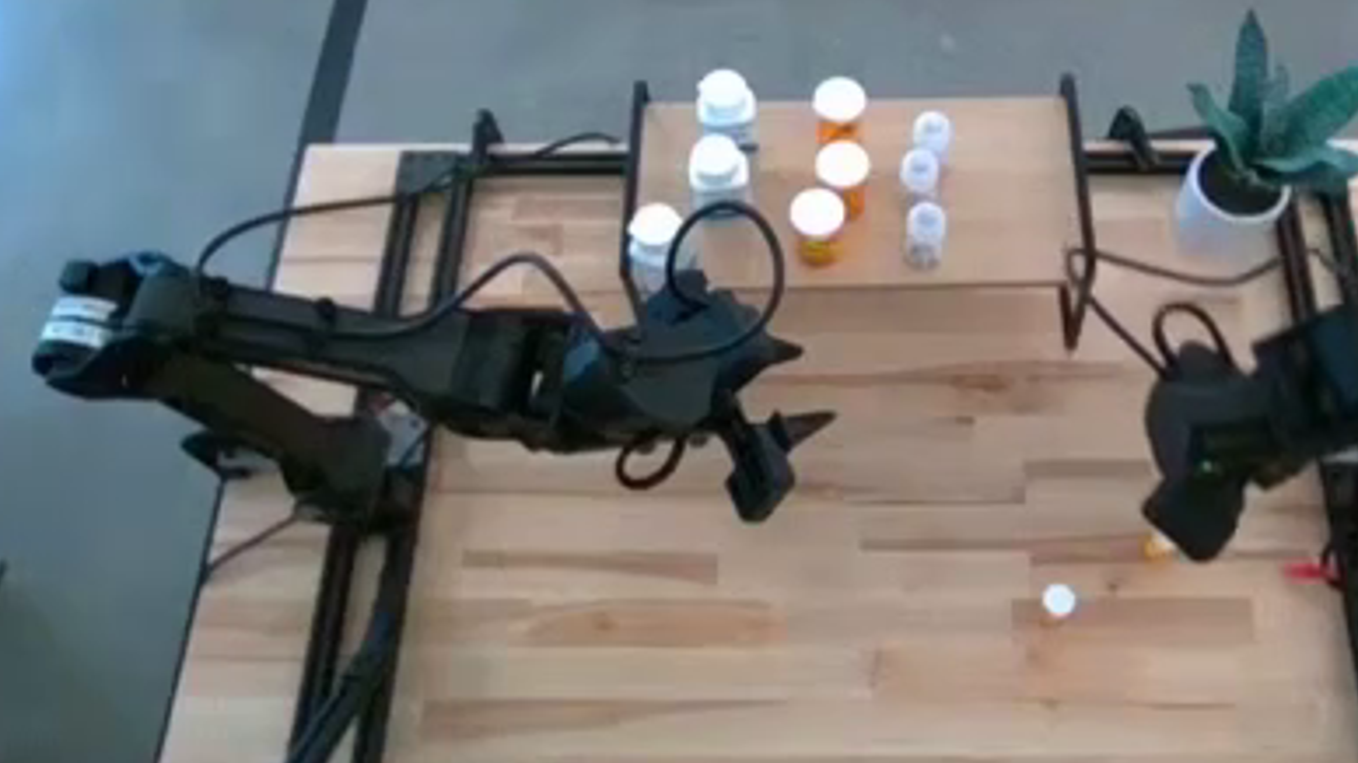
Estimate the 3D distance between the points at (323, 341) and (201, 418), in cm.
20.6
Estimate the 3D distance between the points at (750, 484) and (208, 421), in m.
0.40
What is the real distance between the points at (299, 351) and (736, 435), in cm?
27.7
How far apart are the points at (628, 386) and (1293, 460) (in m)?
0.45
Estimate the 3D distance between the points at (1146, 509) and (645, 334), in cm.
38.2
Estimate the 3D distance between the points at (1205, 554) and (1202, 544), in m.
0.008
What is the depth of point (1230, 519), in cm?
78.6
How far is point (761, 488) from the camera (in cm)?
72.6
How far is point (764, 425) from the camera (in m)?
0.76
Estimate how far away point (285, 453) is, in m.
0.85
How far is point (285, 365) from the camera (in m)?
0.67
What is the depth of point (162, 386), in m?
0.73
